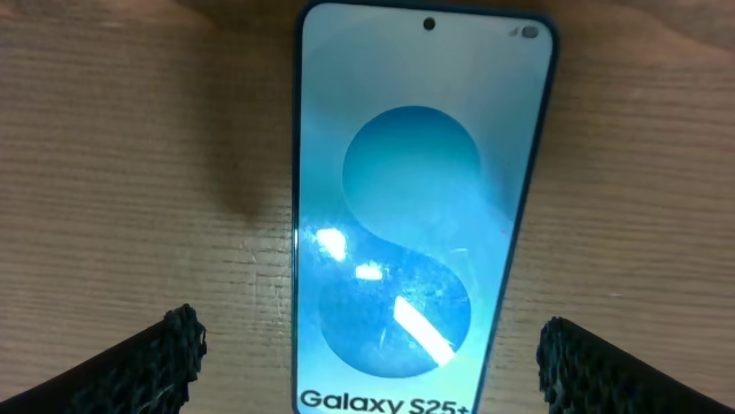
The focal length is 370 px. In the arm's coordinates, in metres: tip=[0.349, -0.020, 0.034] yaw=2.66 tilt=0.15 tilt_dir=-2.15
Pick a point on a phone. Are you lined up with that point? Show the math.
Phone: at (415, 207)
Spot straight below the gripper: (366, 272)
Offset right in the image ~ 0.017 m
Offset up in the image ~ 0.024 m
Image right, in the arm's axes = (cos(yaw), sin(yaw)) = (cos(2.66), sin(2.66)) = (-0.886, 0.463)
Image up, in the arm's axes = (-sin(yaw), cos(yaw)) = (-0.463, -0.886)
Move = offset right * image right + offset up * image up = 0.017 * (-0.886, 0.463) + 0.024 * (-0.463, -0.886) = (-0.026, -0.013) m
Goal = tip + move = (0.349, -0.020) + (-0.026, -0.013) = (0.323, -0.033) m
Distance to move = sqrt((-0.026)**2 + (-0.013)**2) = 0.029 m
Lined up (within 0.02 m)? 0.029 >= 0.02, so no
